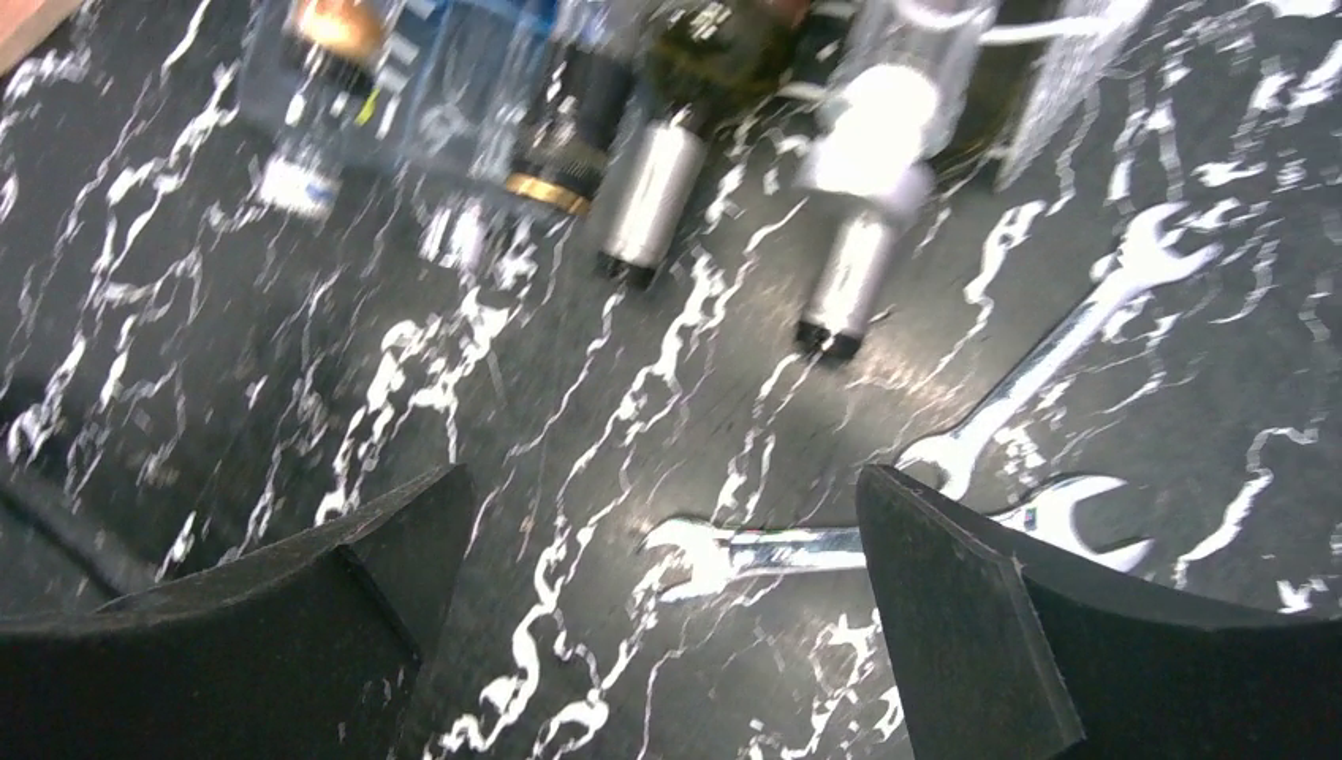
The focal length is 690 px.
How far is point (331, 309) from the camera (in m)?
0.387
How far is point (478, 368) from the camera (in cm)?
36.8
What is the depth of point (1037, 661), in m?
0.076
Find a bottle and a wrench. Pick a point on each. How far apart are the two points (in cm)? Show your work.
Bottle: pixel (719, 40), depth ~ 27.8 cm
Wrench: pixel (1148, 268), depth ~ 30.1 cm
Gap across the image ~ 21.1 cm
Depth gap = 30.1 - 27.8 = 2.3 cm
Distance = sqrt(gap across the image**2 + depth gap**2) = sqrt(21.1**2 + 2.3**2) = 21.2 cm
